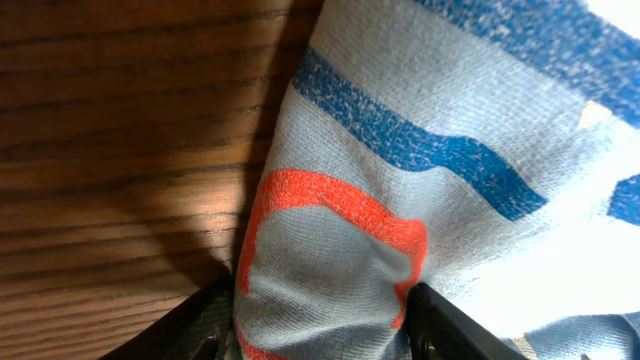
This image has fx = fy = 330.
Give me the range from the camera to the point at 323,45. 6.0cm
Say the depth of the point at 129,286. 8.5cm
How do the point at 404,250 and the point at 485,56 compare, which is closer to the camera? The point at 485,56
